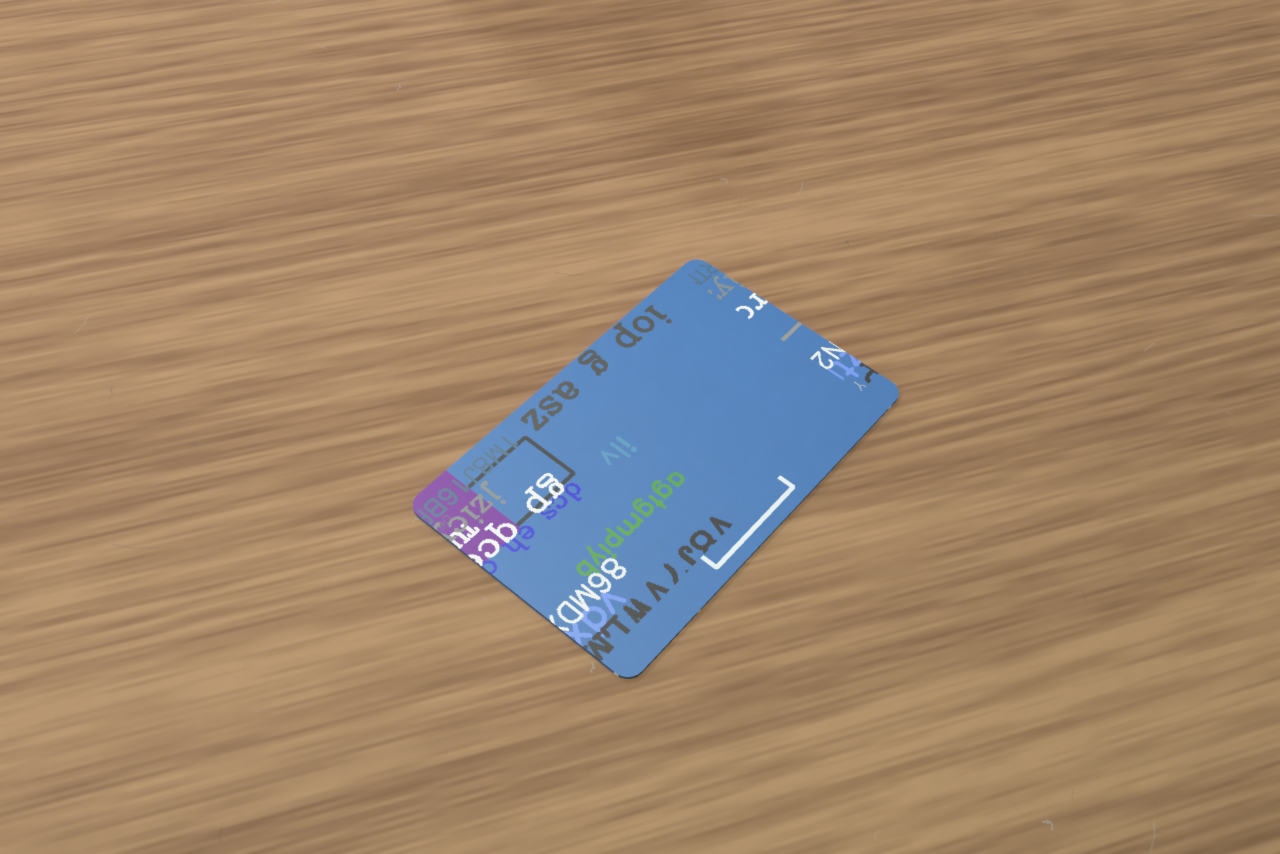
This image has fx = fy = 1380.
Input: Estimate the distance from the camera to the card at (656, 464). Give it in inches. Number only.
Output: 10.4
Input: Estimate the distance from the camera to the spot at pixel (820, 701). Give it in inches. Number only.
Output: 9.3
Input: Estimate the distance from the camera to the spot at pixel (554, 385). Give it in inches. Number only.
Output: 10.7
